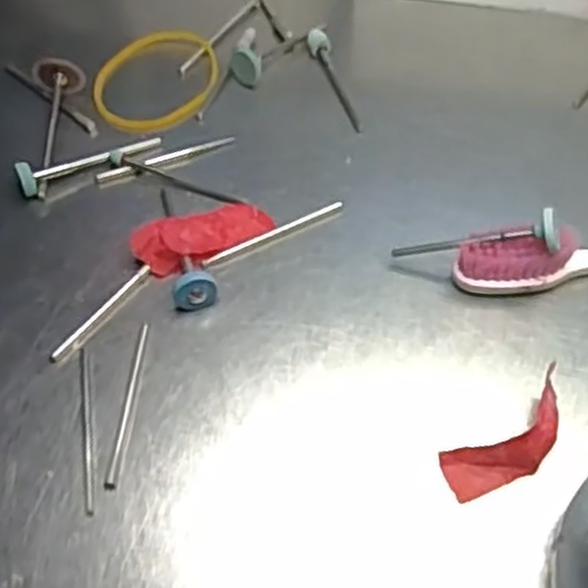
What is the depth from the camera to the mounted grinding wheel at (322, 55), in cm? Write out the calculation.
Opposite edges: (317, 27), (357, 133)
Physical size parallel to the image plane: about 3.7 cm
Apparent size = sqrt((357 - 317)^2 + (133 - 27)^2) = 113 px
Focal length: about 790 px
Depth = focal length * physical size / apparent size = 790 * 3.7 / 113 = 25.9 cm
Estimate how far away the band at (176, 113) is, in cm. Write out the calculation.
Opposite edges: (93, 81), (219, 80)
Physical size parallel to the image plane: about 4.1 cm
Apparent size = sqrt((219 - 93)^2 + (81 - 80)^2) = 126 px
Depth = focal length * physical size / apparent size = 790 * 4.1 / 126 = 25.7 cm
